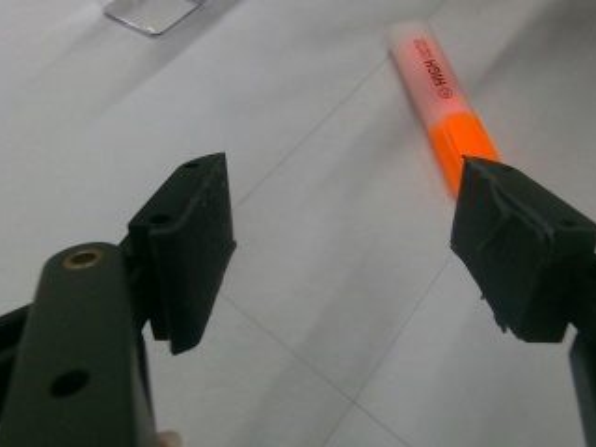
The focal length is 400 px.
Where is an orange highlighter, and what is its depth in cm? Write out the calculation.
Location: (451, 123)
Opposite edges: (420, 114), (462, 93)
Size in the image = √((462 - 420)² + (114 - 93)²) = 47 px
True size ≈ 2.2 cm
Distance from the camera = focal length · true size / size in the image = 400 · 2.2 / 47 = 18.7 cm
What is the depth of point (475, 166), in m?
0.102
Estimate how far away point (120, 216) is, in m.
0.190
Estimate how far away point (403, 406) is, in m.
0.142
